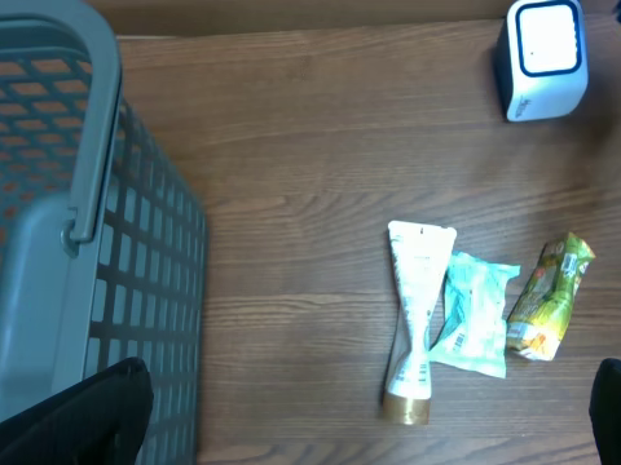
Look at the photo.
Input: Relative to the yellow-green packet at (541,311), tell me if the basket at (79,225) is right or left in the image.
Output: left
Input: Is the basket at (79,225) supposed to come closer to the camera or go farther from the camera to get to the yellow-green packet at (541,311)?
Output: farther
Input: Given a maximum jaw aperture of 5.1 inches, is the yellow-green packet at (541,311) narrow enough to be grasped between the jaws?
Output: yes
Input: To get to the basket at (79,225), what vertical direction in the photo does the yellow-green packet at (541,311) need to move in?
Output: up
